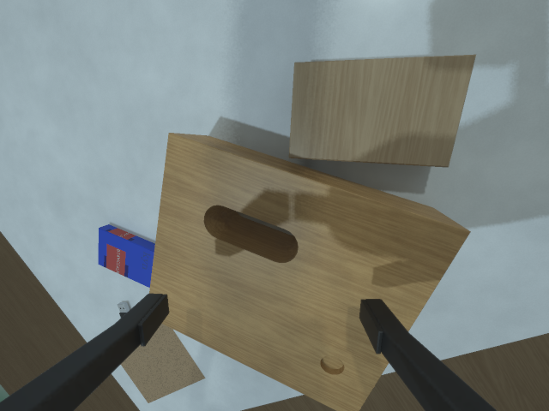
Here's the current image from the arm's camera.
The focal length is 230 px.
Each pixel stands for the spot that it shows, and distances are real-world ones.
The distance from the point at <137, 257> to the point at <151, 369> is 0.17 m.
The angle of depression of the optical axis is 69 deg.
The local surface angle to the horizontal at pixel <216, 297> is 0 deg.
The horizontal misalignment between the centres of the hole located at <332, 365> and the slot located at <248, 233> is 0.12 m.
